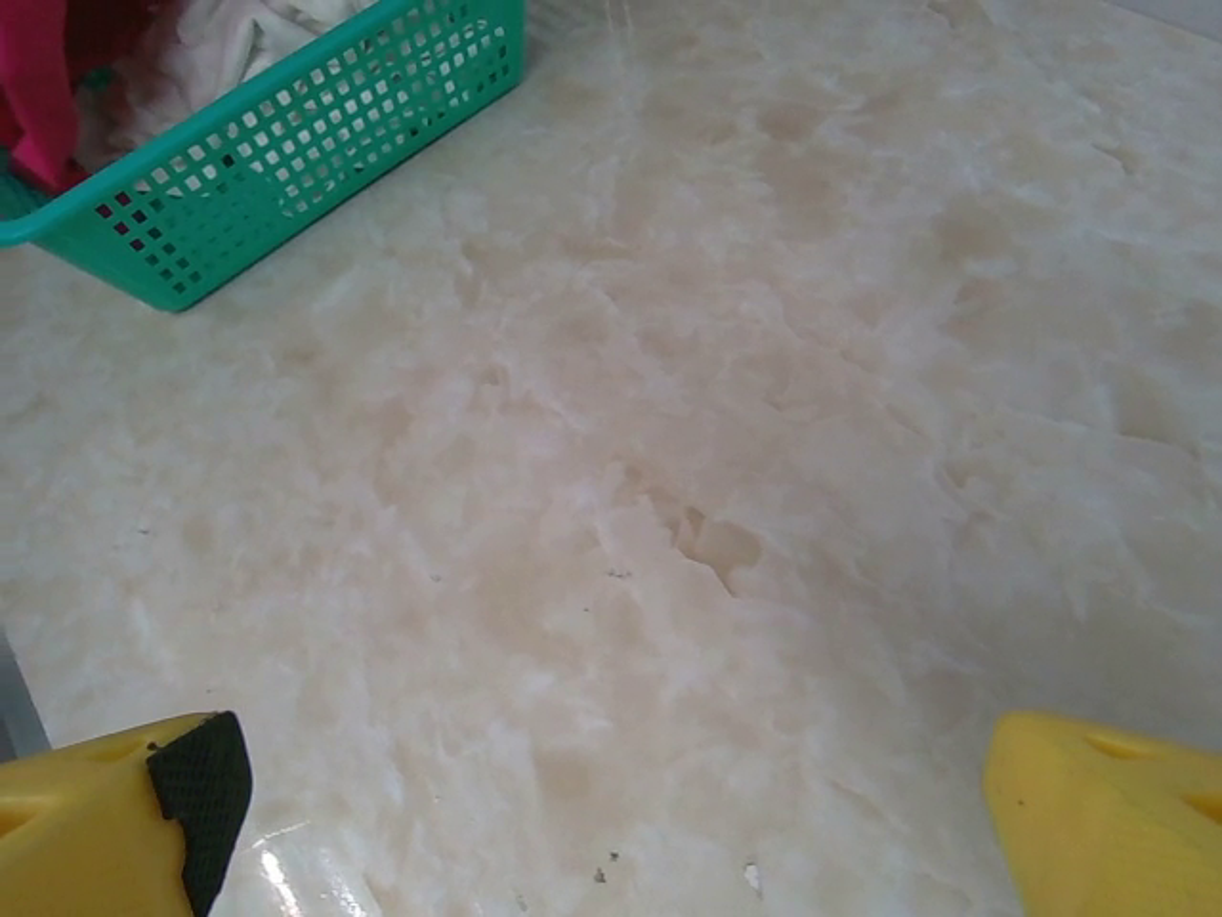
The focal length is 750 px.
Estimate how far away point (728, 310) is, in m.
0.389
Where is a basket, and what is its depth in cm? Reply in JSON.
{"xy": [172, 220], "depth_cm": 39.2}
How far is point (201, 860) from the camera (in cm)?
8.5
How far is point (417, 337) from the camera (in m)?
0.412
